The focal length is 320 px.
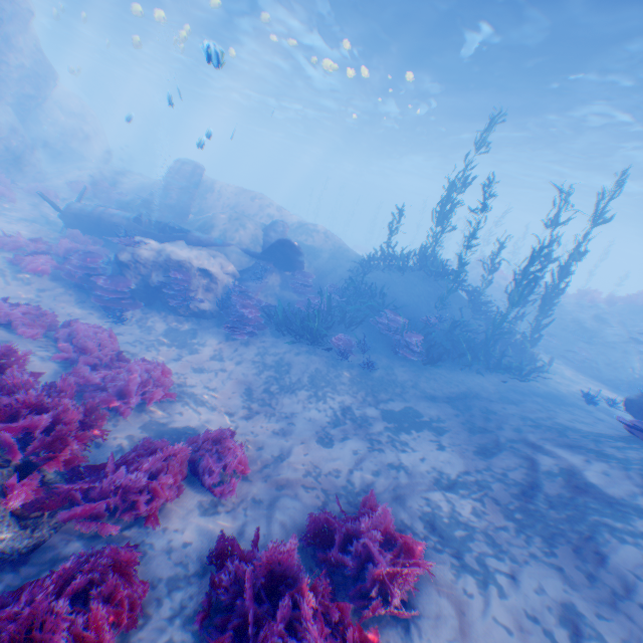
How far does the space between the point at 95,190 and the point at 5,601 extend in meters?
22.8

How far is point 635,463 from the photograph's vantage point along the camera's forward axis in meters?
5.50

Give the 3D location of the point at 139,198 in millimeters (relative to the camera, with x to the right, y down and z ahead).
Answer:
(-10759, -7261, 18969)

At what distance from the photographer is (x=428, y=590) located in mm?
3906

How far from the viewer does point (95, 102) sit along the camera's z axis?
45719 mm

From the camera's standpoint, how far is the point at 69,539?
3.46 metres

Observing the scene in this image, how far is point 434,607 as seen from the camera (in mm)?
3727

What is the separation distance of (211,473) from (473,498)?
4.36 meters

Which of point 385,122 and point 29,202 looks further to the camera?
point 385,122

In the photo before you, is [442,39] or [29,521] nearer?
[29,521]

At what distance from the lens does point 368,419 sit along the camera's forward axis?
7996 mm

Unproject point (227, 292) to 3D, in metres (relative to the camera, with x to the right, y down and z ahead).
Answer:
(-3.56, -1.08, 12.18)

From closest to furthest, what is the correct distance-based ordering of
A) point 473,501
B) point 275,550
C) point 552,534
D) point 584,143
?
point 275,550 → point 552,534 → point 473,501 → point 584,143

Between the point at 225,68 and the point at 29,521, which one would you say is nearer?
the point at 29,521

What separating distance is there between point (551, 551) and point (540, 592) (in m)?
0.70

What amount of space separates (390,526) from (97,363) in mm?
6676

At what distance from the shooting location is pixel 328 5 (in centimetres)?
1590

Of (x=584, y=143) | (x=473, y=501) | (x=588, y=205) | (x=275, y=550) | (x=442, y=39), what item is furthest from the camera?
(x=588, y=205)

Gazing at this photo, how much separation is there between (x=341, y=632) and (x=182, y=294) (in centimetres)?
1043

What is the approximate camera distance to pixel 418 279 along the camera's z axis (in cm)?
1341

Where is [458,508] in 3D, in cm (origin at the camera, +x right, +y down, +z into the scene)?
(222, 304, 521)

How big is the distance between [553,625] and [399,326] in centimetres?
892

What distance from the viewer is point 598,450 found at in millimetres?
6082
